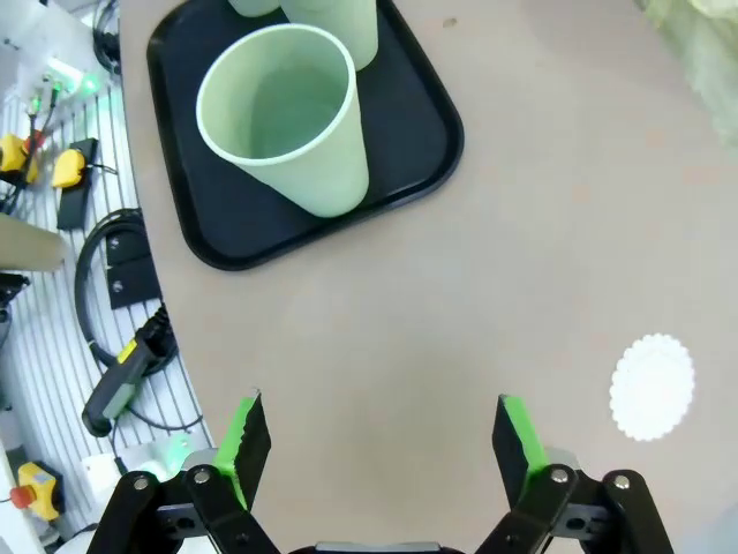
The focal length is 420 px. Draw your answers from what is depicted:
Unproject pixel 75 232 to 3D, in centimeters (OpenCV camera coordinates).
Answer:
(-47.3, -9.9, 55.0)

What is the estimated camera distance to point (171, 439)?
0.51 meters

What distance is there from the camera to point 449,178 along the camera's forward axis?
0.34 m

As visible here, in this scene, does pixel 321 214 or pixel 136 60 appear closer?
pixel 321 214

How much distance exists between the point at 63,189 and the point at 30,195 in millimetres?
125

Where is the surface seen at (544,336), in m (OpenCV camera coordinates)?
(0.145, 0.035, 0.327)

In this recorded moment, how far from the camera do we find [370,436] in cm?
33.8

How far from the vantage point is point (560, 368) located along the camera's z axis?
32.4 cm

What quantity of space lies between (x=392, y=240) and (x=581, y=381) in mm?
202

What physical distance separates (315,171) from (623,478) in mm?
199

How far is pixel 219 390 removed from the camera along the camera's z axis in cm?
35.3

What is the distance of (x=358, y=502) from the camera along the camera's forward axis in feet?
1.10

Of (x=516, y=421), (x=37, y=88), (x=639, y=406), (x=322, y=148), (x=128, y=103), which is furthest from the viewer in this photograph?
(x=37, y=88)

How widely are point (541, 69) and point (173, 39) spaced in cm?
40.0

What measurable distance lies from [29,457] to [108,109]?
648 mm

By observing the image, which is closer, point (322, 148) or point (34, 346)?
point (322, 148)

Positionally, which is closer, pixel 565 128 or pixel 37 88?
pixel 565 128

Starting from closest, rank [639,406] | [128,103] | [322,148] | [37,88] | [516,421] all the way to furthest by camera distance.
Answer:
[516,421], [322,148], [639,406], [128,103], [37,88]

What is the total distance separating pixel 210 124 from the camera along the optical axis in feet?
0.67

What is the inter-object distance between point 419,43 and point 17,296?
75.3cm

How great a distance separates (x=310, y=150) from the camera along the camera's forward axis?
19.0cm

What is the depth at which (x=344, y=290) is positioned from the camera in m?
0.35

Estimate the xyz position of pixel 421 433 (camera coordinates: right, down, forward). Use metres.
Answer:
(0.042, 0.115, 0.334)
